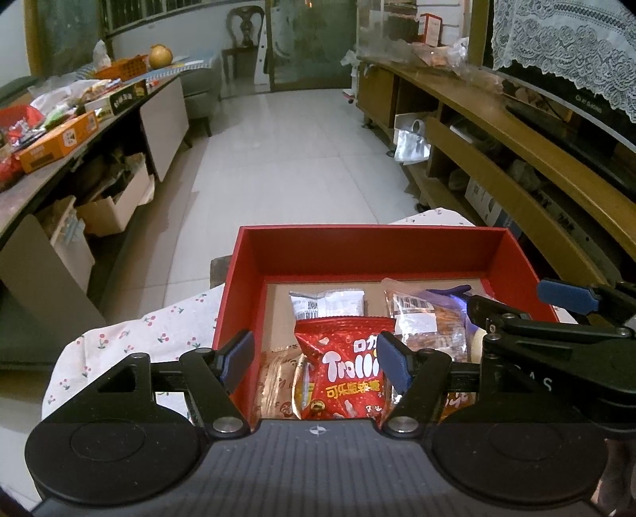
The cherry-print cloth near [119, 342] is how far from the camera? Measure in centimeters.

25.3 centimeters

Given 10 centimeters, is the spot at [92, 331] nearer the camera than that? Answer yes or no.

No

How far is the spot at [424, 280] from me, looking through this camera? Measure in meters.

0.315 meters

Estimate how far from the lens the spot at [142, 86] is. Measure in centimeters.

61.0 centimeters

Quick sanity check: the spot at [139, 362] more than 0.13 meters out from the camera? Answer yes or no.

No

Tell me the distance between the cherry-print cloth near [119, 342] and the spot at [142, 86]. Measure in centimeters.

74.3 centimeters

